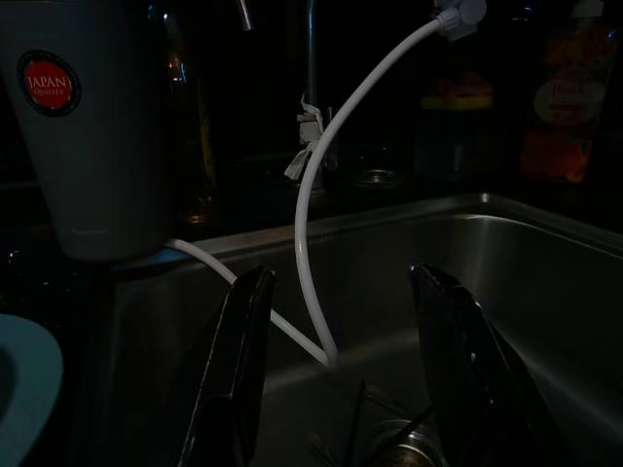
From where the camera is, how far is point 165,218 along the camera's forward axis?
38.9 centimetres

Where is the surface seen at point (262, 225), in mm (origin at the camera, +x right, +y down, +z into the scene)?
(-65, -8, 452)

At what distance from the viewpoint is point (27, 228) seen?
435 millimetres

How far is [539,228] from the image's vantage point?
0.490m

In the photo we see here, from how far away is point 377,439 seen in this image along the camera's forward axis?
43.7cm

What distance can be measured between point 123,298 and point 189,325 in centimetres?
7.1

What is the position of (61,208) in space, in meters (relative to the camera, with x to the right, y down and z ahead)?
(-0.220, -0.020, 0.337)

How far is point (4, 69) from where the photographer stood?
0.960 ft

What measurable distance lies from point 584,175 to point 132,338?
0.581 m

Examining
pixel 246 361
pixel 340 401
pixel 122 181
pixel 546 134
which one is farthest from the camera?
pixel 546 134

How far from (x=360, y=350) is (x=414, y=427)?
0.391ft

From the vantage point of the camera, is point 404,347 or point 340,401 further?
point 404,347

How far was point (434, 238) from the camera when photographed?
0.528 metres

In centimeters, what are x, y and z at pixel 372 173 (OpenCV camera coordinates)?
(7.4, -8.3, 56.5)

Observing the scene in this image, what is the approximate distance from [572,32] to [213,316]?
59.4 centimetres

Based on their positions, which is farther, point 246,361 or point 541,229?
point 541,229

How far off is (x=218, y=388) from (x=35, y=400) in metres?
0.197

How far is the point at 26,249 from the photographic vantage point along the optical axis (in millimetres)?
389

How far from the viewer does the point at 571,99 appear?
1.682ft

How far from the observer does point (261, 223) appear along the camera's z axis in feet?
1.488

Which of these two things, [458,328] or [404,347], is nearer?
[458,328]

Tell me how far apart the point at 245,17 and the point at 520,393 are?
27.5 centimetres

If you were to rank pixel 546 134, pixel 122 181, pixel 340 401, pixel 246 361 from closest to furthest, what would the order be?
pixel 246 361 < pixel 122 181 < pixel 340 401 < pixel 546 134
